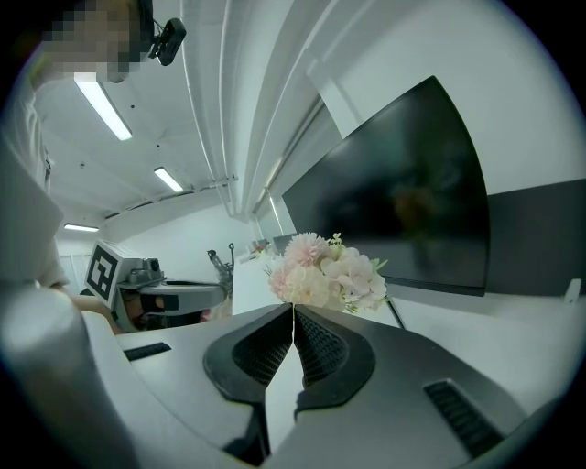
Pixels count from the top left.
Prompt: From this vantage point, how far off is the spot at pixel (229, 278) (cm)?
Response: ~268.5 cm

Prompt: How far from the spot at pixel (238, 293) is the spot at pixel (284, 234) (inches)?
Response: ~51.9 in

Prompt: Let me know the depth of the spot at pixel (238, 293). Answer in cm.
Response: ~86.4 cm

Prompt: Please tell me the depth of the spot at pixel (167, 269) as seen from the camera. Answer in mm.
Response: ~2952 mm

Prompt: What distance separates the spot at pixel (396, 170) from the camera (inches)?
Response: ~7.8 in

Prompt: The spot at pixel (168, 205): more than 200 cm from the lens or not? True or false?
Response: true

